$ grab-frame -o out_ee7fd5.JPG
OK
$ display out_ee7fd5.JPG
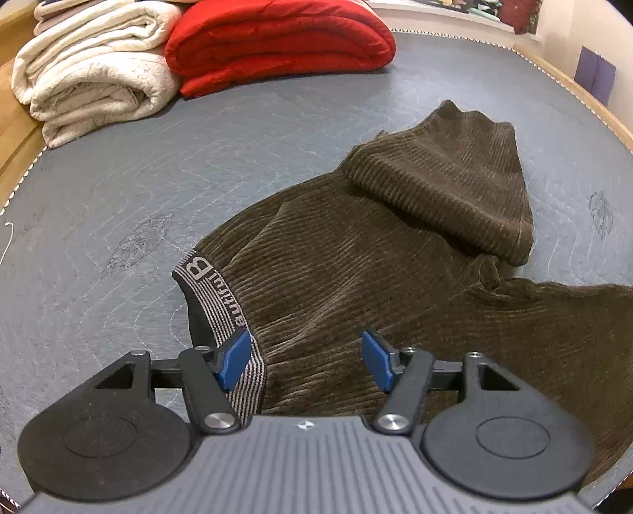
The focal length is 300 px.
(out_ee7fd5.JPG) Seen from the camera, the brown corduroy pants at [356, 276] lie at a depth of 300 millimetres.
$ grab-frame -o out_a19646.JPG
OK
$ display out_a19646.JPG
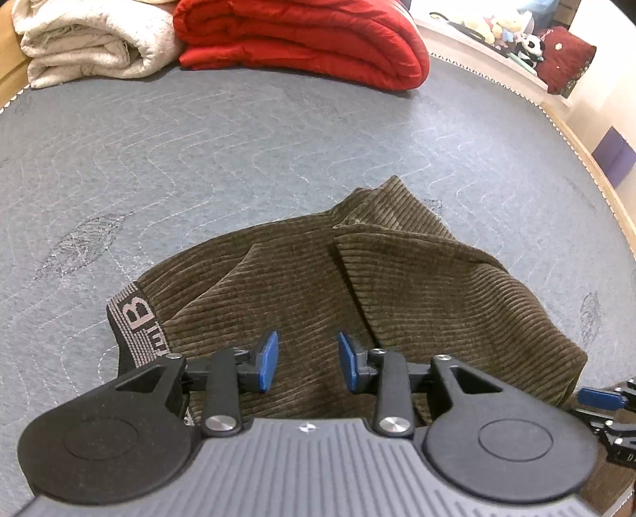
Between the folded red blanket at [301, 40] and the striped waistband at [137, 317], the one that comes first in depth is the striped waistband.
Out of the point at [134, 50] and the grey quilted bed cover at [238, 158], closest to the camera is the grey quilted bed cover at [238, 158].
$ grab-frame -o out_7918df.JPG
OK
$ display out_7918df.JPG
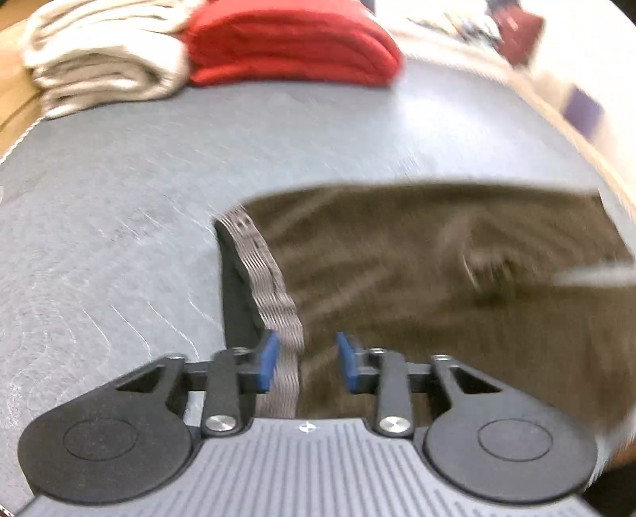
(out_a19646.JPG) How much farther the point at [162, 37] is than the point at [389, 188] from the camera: 116 millimetres.
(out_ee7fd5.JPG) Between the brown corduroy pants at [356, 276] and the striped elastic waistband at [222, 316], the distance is 143 millimetres.
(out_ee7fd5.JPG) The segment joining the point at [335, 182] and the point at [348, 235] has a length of 94 millimetres.
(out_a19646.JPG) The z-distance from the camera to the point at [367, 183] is 401 millimetres.
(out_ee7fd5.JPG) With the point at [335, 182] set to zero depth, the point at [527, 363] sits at -164 millimetres.
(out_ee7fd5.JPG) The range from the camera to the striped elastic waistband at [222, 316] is 284 millimetres.
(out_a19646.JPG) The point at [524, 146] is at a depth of 606 millimetres.
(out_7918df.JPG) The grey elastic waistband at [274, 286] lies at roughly 293 millimetres from the camera.
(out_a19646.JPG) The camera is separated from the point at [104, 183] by 338 millimetres.
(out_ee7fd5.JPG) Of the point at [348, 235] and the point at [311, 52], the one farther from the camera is the point at [311, 52].
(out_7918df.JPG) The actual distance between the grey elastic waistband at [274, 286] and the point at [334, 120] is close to 433 millimetres.
